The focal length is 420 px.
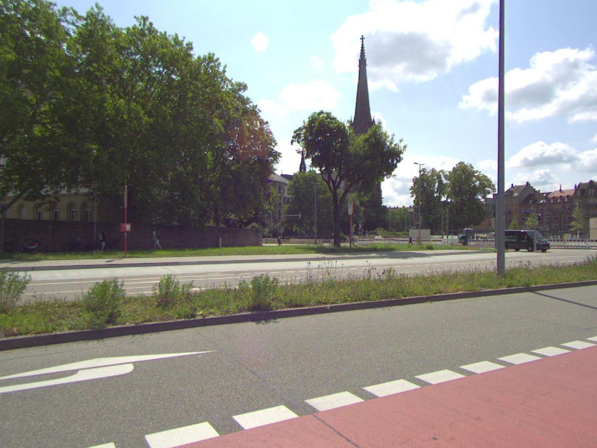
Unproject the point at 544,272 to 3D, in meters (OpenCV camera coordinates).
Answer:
(7.14, 1.35, 12.78)

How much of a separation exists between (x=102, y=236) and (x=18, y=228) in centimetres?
545

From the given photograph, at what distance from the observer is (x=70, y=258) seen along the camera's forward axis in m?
18.1

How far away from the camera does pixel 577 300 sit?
30.9 ft

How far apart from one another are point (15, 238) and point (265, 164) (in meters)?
25.8

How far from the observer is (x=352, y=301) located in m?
8.00

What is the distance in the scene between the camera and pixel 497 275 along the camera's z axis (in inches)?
465

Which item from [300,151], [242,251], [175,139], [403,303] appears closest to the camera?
[403,303]

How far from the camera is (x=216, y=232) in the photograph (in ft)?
158

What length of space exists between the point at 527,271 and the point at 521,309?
15.7 ft

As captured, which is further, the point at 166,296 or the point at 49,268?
the point at 49,268

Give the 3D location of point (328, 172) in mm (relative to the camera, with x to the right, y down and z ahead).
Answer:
(2452, -4149, 35833)

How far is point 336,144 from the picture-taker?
114ft

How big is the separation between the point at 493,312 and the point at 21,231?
30.3 meters

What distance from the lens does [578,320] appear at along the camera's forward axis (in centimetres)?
736

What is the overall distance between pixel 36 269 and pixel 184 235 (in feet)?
88.4

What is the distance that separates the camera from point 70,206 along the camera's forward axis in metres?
49.1

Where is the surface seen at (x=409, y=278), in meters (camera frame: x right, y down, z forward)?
(2.62, 1.25, 10.21)

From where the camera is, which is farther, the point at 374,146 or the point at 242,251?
the point at 374,146

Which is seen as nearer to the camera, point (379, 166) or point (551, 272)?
point (551, 272)

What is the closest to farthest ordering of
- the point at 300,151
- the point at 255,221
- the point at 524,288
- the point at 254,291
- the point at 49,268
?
1. the point at 254,291
2. the point at 524,288
3. the point at 49,268
4. the point at 300,151
5. the point at 255,221

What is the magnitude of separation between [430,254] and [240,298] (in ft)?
72.2

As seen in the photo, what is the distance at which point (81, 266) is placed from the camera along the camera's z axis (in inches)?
660
